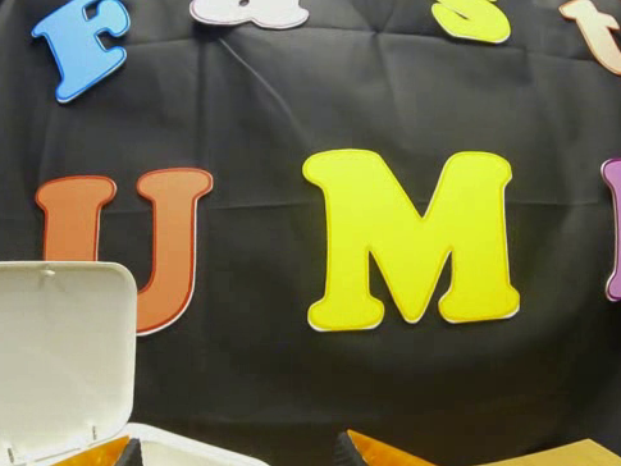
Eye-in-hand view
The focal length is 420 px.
> Estimate the distance between the camera and point (x=352, y=397). (Unit: cm)
55.4 centimetres
> What's the z-distance of point (x=100, y=200) from the camera in cm?
59.4 centimetres
> How far off is point (x=100, y=200) from point (x=352, y=397) in cm?
52.6 centimetres
> Point (x=315, y=266) and point (x=88, y=433): which of them is farther from the lens?
point (x=315, y=266)
